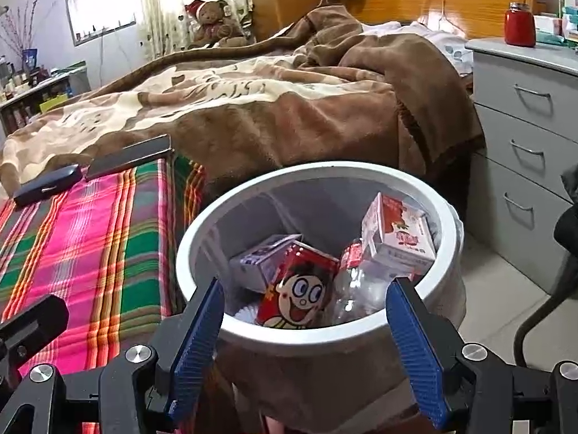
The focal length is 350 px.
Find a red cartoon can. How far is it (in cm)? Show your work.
Pixel: (298, 294)
Opposite edges: (274, 280), (325, 304)
Size in the image = √((325 - 274)² + (304 - 280)²) = 56 px
Actual size ≈ 4.9 cm
Depth = focal length × actual size / size in the image = 350 × 4.9 / 56 = 30.6 cm
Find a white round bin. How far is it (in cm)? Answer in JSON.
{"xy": [330, 381], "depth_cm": 21.7}
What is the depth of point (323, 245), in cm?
41.2
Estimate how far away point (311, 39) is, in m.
1.526
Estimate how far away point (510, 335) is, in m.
0.653
